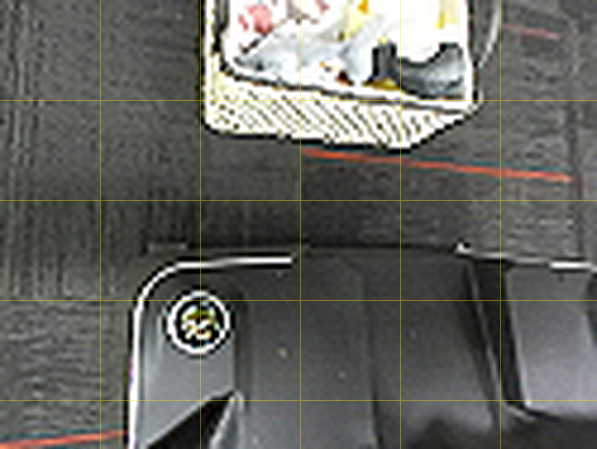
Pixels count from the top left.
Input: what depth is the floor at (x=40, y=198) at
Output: 599 millimetres.
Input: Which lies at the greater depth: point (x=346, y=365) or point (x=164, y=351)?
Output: Point (x=346, y=365).
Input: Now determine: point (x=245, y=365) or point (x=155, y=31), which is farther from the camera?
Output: Point (x=155, y=31).
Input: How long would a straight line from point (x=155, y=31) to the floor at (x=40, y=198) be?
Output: 310 millimetres.
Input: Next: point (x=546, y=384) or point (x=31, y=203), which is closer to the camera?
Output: Point (x=546, y=384).
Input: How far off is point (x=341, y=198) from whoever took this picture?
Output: 763 millimetres.
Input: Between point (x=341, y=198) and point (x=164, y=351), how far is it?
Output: 466 millimetres.
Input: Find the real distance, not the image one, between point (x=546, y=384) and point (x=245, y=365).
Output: 366 millimetres.
